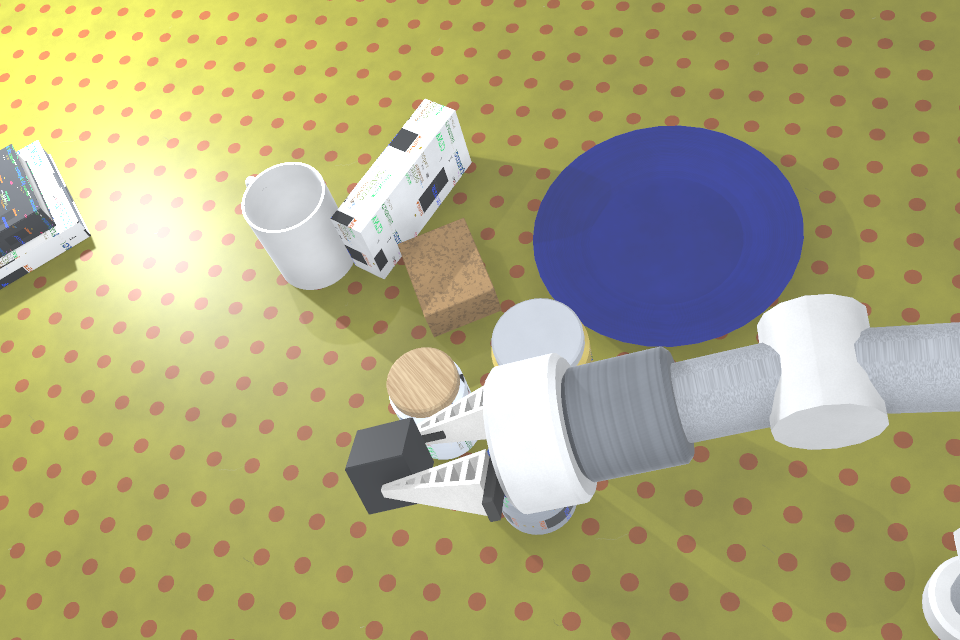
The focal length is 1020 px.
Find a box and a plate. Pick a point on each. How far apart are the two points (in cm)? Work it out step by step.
Box: at (449, 277), depth ~ 101.4 cm
Plate: at (668, 236), depth ~ 103.5 cm
Offset in the image plane ~ 22.6 cm
Depth offset = 103.5 - 101.4 = 2.1 cm
Straight-line distance = sqrt(offset in the image plane**2 + depth offset**2) = sqrt(22.6**2 + 2.1**2) = 22.7 cm
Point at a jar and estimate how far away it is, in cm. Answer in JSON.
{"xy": [427, 392], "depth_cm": 87.9}
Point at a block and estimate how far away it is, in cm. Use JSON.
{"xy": [386, 461], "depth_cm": 54.4}
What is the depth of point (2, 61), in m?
1.378
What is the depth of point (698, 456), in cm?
91.8
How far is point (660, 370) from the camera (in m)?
0.502
